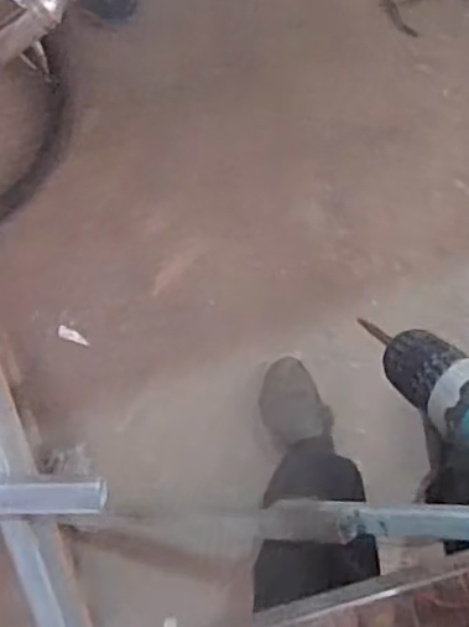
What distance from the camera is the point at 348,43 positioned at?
1.296 metres

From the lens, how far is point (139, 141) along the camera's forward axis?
4.552 feet

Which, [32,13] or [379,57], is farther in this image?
[379,57]

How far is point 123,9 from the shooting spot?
1.304 m

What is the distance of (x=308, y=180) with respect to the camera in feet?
4.482

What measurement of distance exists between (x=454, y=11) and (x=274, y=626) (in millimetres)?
1078

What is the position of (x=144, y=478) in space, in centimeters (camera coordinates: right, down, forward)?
(-16.2, 29.9, 144.5)

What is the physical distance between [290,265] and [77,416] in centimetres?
47.3

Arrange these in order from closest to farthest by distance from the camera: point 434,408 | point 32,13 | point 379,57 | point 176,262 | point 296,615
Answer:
1. point 32,13
2. point 434,408
3. point 296,615
4. point 379,57
5. point 176,262

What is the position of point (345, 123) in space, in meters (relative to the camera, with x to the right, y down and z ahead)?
(0.195, -0.333, 1.324)

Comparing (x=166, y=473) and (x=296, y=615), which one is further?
(x=166, y=473)

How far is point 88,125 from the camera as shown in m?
1.370

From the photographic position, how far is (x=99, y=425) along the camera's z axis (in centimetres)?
144.5

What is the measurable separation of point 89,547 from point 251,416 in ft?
1.206

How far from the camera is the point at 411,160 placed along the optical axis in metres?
1.319

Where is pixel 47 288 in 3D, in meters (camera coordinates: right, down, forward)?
(-0.334, -0.048, 1.418)

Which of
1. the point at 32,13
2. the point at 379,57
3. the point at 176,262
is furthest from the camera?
the point at 176,262

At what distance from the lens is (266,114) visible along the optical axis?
53.45 inches

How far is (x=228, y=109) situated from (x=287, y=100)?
0.108 m

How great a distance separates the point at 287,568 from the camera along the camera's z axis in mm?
900

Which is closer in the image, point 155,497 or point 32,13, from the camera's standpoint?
point 32,13

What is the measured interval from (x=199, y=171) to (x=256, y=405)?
439mm

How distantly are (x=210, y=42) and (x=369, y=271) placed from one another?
1.604 ft
